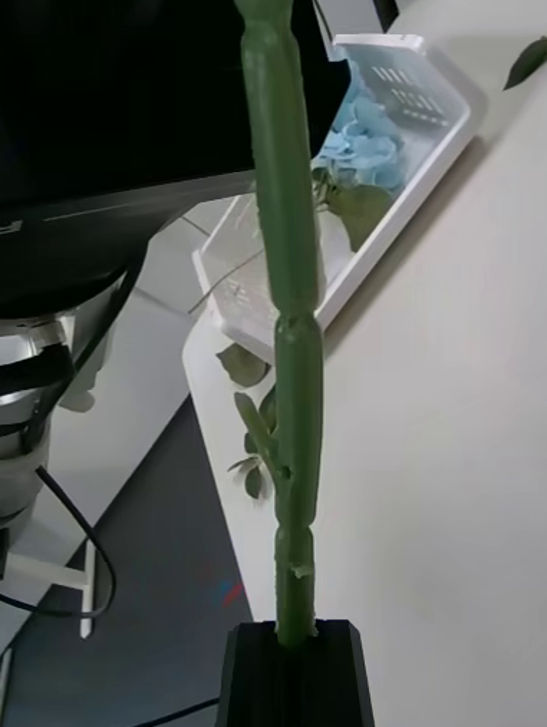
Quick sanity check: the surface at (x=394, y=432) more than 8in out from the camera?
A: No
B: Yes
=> B
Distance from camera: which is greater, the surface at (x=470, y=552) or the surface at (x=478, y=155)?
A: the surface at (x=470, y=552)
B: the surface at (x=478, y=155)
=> B
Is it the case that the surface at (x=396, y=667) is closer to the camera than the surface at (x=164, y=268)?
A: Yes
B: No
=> A
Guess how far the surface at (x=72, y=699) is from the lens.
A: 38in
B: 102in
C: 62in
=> B
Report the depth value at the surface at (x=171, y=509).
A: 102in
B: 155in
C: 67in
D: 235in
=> A
